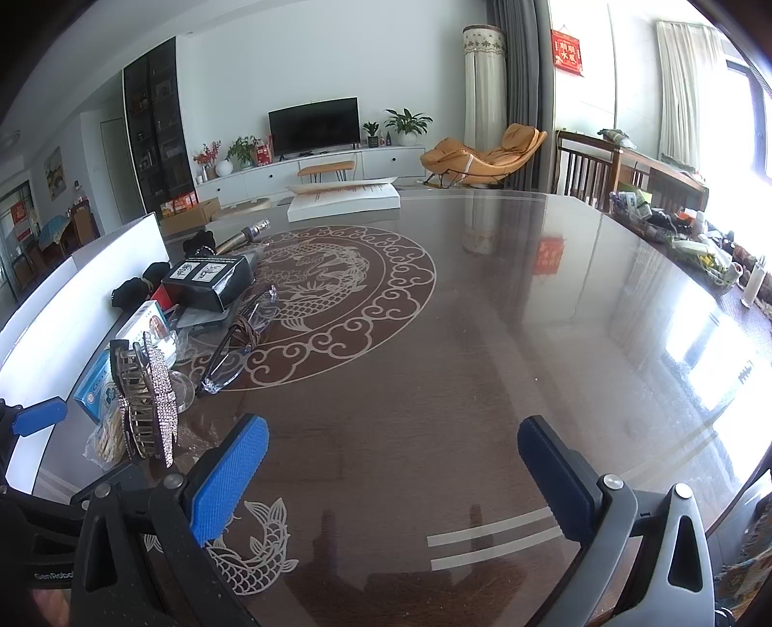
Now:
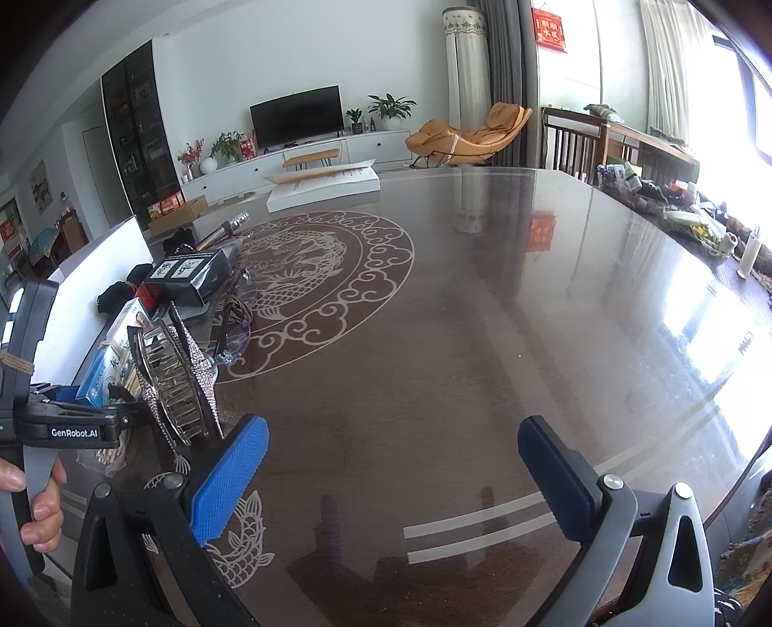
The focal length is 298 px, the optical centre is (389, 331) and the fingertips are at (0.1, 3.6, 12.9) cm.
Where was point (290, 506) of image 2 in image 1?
[303, 513]
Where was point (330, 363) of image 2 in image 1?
[355, 377]
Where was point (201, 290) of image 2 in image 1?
[222, 295]
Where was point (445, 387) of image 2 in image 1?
[463, 406]
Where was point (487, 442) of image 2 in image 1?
[500, 458]
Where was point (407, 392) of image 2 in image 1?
[429, 409]
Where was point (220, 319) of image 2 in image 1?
[240, 326]
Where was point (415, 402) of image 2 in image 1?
[434, 419]
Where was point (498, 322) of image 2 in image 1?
[505, 346]
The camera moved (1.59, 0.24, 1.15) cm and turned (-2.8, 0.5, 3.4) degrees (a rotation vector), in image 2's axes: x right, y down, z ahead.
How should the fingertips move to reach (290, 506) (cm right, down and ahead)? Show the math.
Same point in image 1: (303, 513)
Lens distortion: too large to triangulate
Depth: about 13.2 cm
Right of the camera: about -5.3 cm
Down from the camera: about 9.3 cm
Offset = (right, down, depth) - fingertips = (-5.3, 9.3, 13.2) - (0.1, 3.6, 12.9) = (-5.4, 5.7, 0.3) cm
Would the fingertips close on that exact spot? no
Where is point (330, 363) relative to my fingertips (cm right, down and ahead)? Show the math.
Same point in image 1: (355, 377)
Lens distortion: small
Corrected for the turn = (355, 377) rotated by (2.8, -0.5, -3.4) degrees = (355, 364)
Parallax in x = 355 - 330 = 25 px
Pixels from centre = 355 - 389 = -34 px
Depth = (focal length * move right - pixels from centre * move ahead) / parallax = (298 * 1.59 - (-34) * 1.15) / 25 = (473.82 - (-39.1)) / 25 = 512.92 / 25 = 20.5 cm
Right of the camera = (x - centre x) * depth / focal length = (330 - 389) * 20.5 / 298 = -4.1 cm
Down from the camera = (y - centre y) * depth / focal length = (363 - 331) * 20.5 / 298 = 2.2 cm
Offset = (right, down, depth) - fingertips = (-4.1, 2.2, 20.5) - (0.1, 3.6, 12.9) = (-4.2, -1.4, 7.6) cm
Would the fingertips close on that exact spot? no
